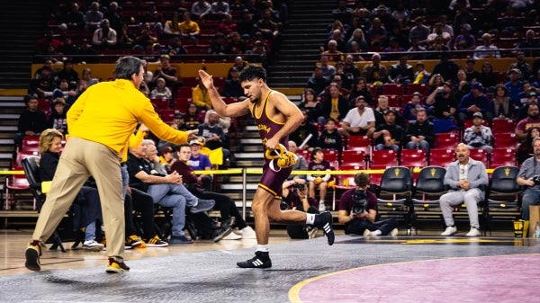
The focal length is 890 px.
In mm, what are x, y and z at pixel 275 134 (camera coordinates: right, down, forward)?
(54, -159, 8258)

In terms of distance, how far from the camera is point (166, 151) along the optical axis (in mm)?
14859

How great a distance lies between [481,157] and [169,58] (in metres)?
8.66

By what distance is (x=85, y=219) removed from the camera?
1081 cm

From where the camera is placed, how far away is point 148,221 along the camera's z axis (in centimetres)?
1195

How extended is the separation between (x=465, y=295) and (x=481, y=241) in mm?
5870

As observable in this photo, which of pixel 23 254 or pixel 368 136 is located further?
pixel 368 136

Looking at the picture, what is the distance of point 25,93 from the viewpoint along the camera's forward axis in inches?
862

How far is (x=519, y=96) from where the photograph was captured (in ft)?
56.9

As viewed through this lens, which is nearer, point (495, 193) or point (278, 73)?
point (495, 193)

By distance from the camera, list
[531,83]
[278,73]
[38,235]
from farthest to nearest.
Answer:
[278,73]
[531,83]
[38,235]

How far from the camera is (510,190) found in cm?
1442

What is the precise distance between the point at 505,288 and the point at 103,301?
286 centimetres

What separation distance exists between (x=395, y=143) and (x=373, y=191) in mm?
1944

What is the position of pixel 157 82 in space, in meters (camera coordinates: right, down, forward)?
(-2.55, -1.56, 20.03)

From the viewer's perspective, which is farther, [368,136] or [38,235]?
[368,136]

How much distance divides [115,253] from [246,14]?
15.7 m

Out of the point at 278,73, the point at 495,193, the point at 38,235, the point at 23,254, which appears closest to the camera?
the point at 38,235

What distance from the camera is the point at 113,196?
303 inches

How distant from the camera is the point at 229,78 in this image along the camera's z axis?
1959 cm

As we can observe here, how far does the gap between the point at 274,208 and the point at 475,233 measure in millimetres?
6028

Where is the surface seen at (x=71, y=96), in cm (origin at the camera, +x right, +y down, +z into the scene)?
(-432, -119, 1933)

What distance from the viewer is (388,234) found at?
44.5 feet
